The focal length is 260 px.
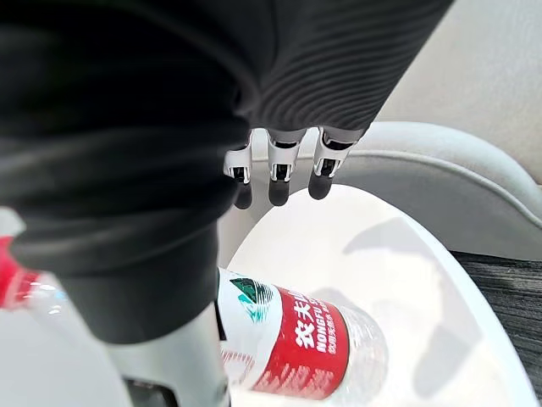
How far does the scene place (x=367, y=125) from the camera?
9.6 cm

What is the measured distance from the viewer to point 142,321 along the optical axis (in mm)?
63

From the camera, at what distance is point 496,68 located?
31.4 centimetres

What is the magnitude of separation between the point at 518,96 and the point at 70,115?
1.394 ft

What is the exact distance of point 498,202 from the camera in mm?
290

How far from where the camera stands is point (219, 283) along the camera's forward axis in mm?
112

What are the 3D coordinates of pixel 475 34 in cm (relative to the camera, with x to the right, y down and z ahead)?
(30.4, -25.7, 35.5)

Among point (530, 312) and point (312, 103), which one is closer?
point (312, 103)

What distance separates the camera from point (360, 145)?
31.5 cm

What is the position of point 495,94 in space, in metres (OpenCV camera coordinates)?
(0.285, -0.147, 0.306)

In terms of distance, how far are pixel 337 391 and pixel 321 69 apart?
168mm

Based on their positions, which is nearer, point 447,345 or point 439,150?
point 447,345

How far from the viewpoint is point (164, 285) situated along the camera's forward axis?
61mm

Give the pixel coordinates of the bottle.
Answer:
(367, 337)

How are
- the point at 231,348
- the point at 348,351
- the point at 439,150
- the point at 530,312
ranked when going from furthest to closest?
the point at 530,312 → the point at 439,150 → the point at 348,351 → the point at 231,348

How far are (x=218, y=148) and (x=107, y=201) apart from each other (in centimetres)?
2.4

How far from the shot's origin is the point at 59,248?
4.9cm

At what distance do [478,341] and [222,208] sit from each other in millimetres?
161
